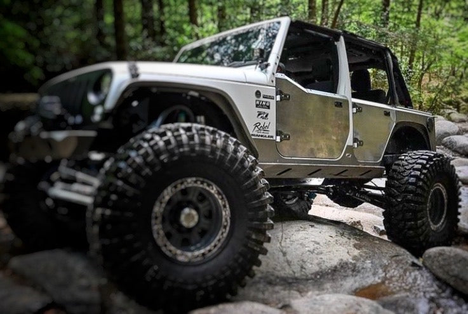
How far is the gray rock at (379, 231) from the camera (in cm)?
368.0
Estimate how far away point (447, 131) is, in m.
4.086
